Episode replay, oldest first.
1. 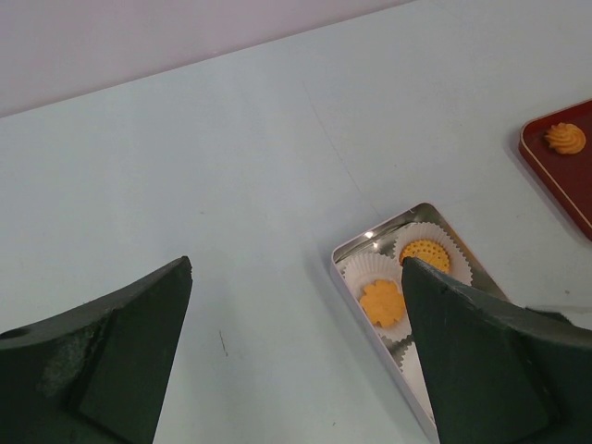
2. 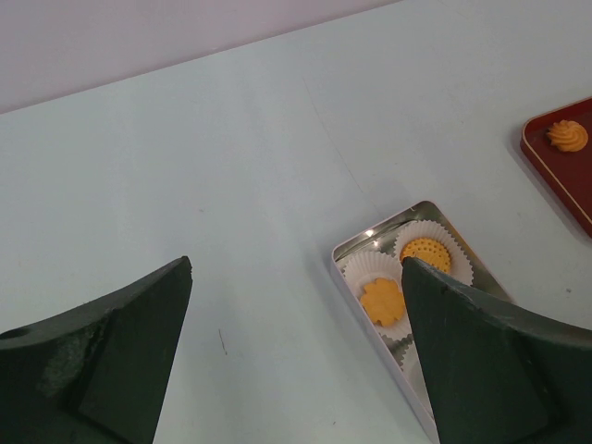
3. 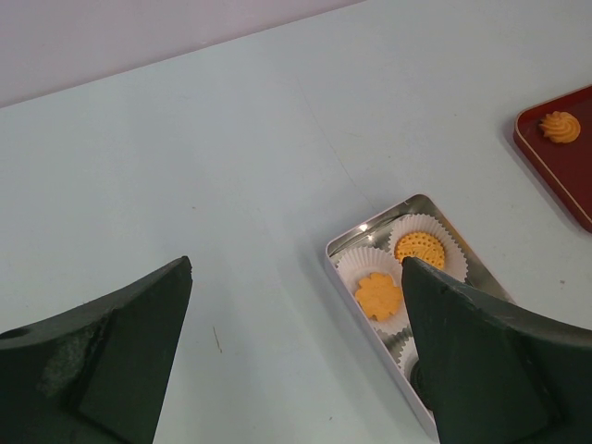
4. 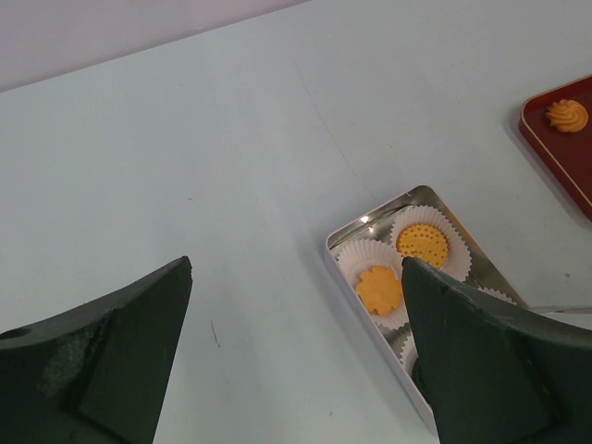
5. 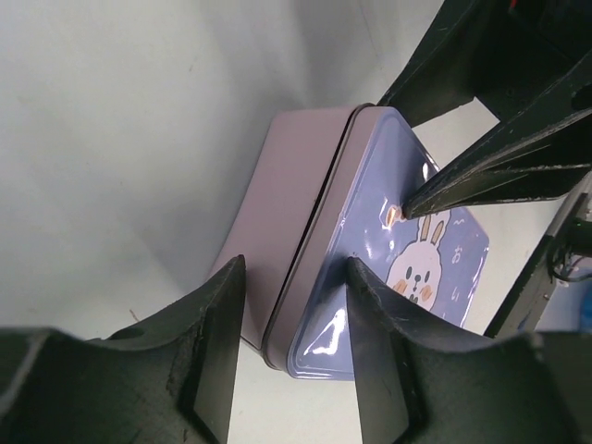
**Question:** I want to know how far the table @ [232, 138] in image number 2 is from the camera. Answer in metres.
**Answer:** 0.440 m

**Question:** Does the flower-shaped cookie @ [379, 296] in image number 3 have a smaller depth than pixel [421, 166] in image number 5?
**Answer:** no

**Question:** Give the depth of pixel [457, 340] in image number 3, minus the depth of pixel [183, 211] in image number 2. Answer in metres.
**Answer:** -0.308 m

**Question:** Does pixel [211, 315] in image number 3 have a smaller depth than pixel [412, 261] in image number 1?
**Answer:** no

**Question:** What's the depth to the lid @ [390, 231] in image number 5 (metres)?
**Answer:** 0.160 m

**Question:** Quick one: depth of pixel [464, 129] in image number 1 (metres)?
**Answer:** 0.435 m

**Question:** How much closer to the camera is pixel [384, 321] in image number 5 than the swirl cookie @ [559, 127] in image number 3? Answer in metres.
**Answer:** 0.319 m

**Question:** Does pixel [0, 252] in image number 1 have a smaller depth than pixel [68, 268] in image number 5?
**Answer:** no

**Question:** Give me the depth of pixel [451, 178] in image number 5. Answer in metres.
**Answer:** 0.153 m

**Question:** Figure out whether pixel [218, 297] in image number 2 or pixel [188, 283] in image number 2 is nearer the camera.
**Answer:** pixel [188, 283] in image number 2

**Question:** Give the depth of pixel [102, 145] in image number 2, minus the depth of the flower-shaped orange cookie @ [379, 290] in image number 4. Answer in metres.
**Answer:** 0.118 m

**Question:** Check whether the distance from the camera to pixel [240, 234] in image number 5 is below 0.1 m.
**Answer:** no

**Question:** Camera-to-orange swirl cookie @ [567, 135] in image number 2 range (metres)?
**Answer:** 0.402 m

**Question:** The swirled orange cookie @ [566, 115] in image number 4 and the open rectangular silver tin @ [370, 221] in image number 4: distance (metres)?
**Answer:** 0.258 m

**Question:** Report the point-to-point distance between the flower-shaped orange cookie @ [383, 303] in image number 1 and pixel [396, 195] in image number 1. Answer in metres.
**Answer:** 0.129 m

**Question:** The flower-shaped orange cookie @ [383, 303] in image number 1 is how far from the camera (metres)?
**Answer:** 0.339 m

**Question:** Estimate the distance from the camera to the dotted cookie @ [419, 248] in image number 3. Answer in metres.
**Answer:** 0.351 m

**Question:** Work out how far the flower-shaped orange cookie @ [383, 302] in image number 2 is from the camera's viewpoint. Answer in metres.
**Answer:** 0.337 m

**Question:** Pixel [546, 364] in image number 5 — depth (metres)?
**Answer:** 0.032 m

